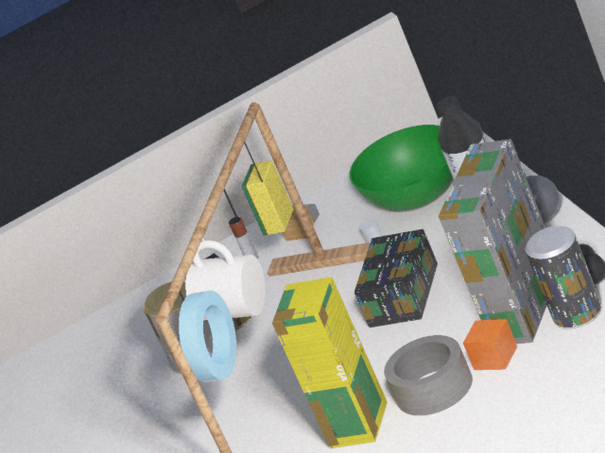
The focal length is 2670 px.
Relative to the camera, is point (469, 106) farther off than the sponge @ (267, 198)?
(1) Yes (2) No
1
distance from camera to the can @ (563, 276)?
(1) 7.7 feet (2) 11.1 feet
2
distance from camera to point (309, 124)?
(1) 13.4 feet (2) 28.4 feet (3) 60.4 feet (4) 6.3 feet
1
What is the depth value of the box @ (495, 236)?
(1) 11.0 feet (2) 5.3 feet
1
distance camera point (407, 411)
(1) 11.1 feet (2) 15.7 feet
1
